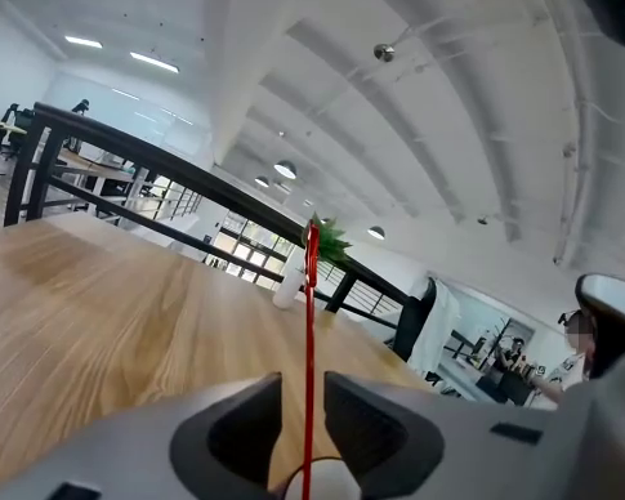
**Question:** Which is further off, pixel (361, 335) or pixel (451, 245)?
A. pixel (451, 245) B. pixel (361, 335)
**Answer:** A

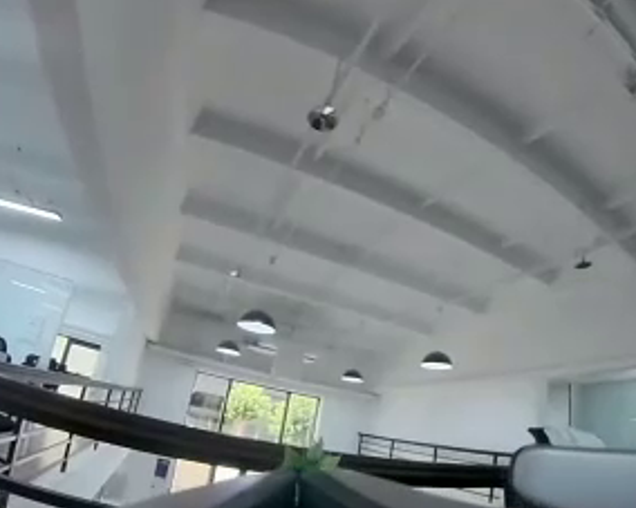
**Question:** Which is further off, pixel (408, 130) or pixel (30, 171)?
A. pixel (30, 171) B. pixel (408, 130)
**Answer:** A

